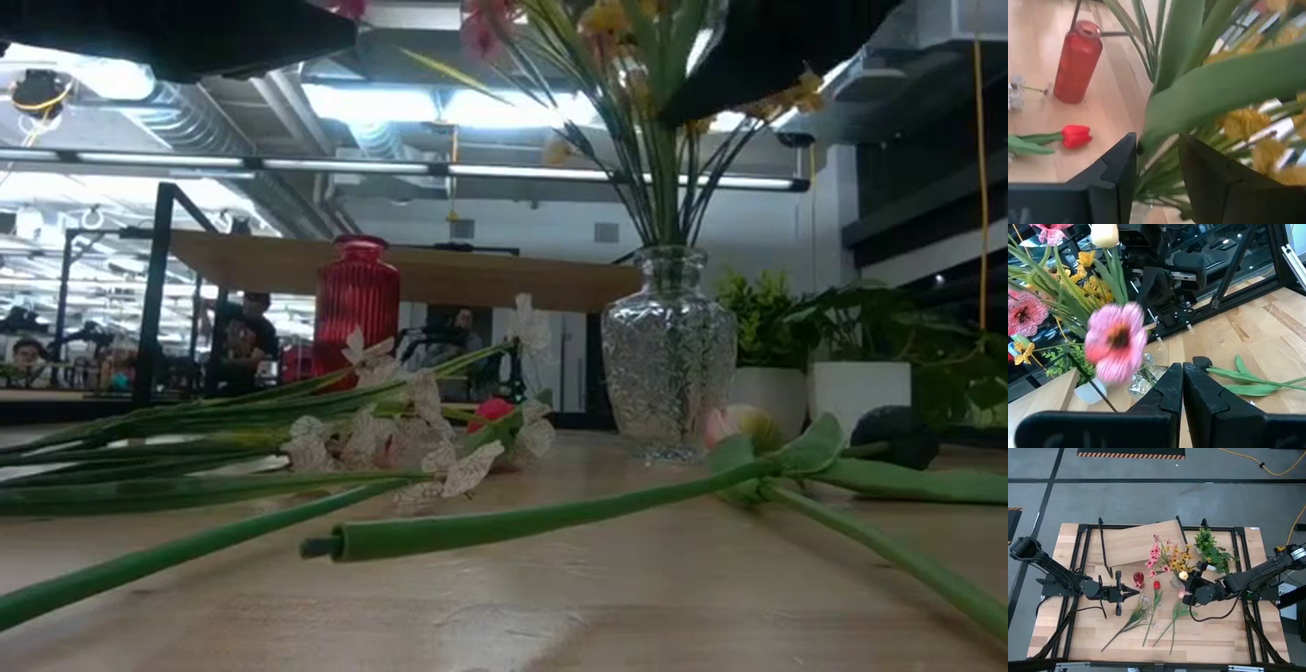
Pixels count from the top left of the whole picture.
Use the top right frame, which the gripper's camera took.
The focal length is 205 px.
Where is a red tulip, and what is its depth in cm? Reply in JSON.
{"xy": [1076, 135], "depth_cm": 28.4}
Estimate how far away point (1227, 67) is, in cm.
7.7
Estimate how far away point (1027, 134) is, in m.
0.28
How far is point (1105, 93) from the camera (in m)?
0.39
